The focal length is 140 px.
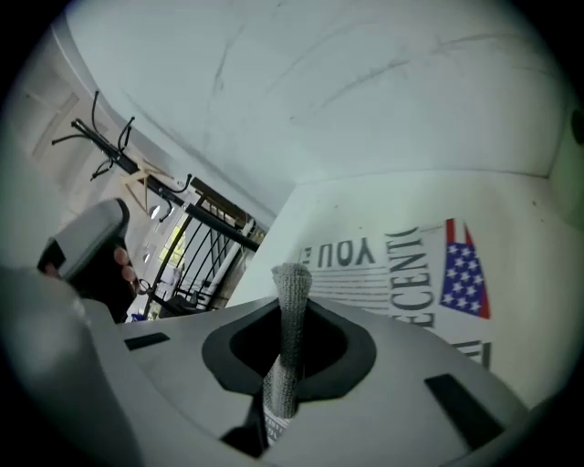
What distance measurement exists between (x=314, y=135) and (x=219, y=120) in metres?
0.240

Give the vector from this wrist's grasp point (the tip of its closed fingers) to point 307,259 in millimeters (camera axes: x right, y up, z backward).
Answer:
(24, 20, -54)

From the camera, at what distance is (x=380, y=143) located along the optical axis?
148mm

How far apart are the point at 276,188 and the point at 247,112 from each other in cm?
26.0

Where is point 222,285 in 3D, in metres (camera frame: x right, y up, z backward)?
(-1.279, -0.992, -2.257)

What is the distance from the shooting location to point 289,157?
10.75 inches

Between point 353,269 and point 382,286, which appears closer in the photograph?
point 382,286

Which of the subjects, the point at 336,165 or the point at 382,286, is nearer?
the point at 382,286

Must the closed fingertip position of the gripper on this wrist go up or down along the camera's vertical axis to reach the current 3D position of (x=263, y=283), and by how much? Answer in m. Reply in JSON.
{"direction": "down", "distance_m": 0.044}

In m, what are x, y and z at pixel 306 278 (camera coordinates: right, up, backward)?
(0.009, -0.033, -0.093)

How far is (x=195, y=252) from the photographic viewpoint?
2.598 m

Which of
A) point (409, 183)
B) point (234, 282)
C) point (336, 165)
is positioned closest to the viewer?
point (409, 183)

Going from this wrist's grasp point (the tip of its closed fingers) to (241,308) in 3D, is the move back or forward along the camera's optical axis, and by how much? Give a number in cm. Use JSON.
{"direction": "back", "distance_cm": 2.7}

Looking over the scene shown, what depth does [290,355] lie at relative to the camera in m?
0.079

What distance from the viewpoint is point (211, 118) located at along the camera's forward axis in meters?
0.252

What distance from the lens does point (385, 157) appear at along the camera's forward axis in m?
0.160

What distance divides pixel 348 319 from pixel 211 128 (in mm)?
472

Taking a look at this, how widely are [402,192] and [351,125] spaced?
0.111 metres

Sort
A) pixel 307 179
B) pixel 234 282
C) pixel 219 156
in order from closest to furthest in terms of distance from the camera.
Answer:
pixel 307 179 < pixel 219 156 < pixel 234 282

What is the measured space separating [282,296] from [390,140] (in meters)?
0.211

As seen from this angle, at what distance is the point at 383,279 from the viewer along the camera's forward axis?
9.4 cm

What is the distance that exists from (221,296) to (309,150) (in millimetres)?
2637

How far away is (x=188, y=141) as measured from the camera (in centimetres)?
42.6

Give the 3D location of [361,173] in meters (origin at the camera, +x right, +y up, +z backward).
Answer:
(0.118, 0.099, -0.213)

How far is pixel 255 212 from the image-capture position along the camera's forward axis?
1002 millimetres

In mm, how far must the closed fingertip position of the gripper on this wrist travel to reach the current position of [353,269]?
65

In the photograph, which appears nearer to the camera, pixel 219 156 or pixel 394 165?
pixel 394 165
